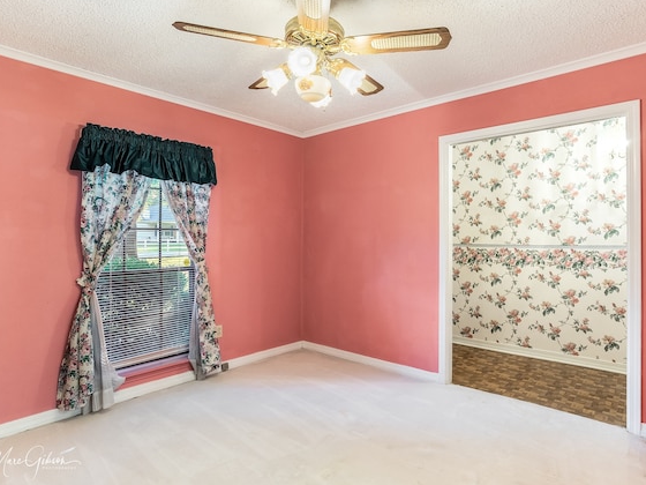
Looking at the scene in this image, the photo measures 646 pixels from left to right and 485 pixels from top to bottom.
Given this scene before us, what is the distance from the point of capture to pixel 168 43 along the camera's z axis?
2382 millimetres

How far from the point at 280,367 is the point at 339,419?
1178 mm

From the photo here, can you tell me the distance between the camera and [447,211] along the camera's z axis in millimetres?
3254

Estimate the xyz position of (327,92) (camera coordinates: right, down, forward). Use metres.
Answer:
(0.02, -0.71, 1.82)

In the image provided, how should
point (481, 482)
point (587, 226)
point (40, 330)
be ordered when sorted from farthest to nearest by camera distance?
point (587, 226) > point (40, 330) > point (481, 482)

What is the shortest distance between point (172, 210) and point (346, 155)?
5.90 ft

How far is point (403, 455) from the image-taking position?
2.20 m

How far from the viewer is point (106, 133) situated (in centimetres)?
282

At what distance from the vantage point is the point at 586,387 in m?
3.16

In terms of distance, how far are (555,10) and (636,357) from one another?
84.2 inches

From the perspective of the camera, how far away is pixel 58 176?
2690mm

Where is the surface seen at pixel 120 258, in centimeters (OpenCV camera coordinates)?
(-157, 12, 301)

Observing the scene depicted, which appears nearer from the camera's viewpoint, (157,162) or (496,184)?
(157,162)

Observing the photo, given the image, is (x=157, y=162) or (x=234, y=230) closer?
(x=157, y=162)

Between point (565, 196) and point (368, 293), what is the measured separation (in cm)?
227

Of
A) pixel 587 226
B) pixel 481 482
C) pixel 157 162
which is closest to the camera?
pixel 481 482

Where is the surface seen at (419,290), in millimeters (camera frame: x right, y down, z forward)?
(877, 435, 3433)

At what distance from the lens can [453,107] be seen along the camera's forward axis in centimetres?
319

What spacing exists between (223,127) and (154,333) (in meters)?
1.95

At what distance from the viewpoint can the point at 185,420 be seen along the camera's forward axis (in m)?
2.65

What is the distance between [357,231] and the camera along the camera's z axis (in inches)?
154

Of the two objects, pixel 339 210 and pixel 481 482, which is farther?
pixel 339 210

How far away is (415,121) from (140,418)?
3220 millimetres
